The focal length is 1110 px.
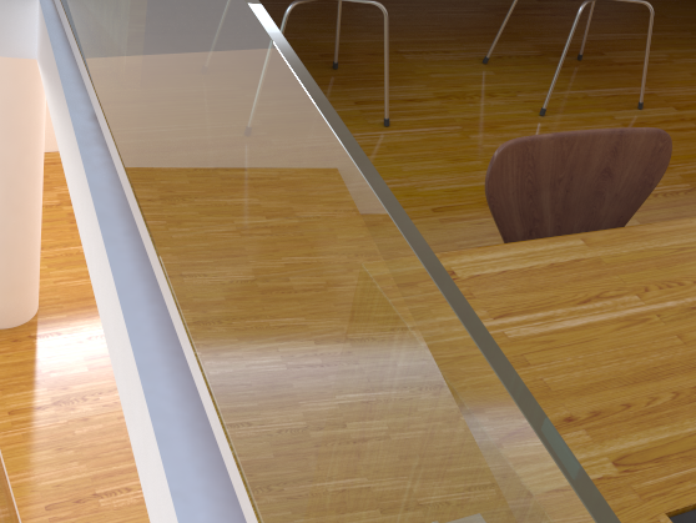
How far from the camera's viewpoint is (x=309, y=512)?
5.59 feet

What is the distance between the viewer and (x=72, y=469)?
566cm

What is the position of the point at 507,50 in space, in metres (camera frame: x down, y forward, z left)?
(-0.74, 3.83, -0.56)

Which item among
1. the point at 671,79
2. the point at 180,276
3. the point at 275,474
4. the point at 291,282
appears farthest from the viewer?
the point at 671,79

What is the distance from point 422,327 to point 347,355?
0.80 ft

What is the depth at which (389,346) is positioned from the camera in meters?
1.39

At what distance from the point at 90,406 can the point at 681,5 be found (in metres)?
3.78

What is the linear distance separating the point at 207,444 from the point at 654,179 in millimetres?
1115

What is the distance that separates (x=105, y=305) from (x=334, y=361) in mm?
1424

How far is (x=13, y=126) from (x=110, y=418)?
1.60 m

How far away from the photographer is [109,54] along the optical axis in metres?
2.86

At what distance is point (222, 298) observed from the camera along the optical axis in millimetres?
2058

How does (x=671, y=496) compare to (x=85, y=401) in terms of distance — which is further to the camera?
(x=85, y=401)

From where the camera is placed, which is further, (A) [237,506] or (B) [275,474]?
(A) [237,506]

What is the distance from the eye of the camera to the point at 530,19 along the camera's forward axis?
13.5ft

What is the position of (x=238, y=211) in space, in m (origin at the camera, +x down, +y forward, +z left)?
(-0.09, 1.93, 0.19)

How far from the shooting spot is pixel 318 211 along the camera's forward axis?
1.58 meters

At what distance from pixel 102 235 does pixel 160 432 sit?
2.11 ft

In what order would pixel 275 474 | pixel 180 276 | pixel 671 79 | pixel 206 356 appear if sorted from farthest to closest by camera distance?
pixel 671 79 → pixel 180 276 → pixel 206 356 → pixel 275 474

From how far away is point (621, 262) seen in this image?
168cm

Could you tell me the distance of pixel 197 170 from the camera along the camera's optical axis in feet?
7.08

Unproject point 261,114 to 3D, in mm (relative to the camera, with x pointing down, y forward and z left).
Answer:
(-237, 1783, 138)

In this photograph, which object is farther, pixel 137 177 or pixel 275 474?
pixel 137 177
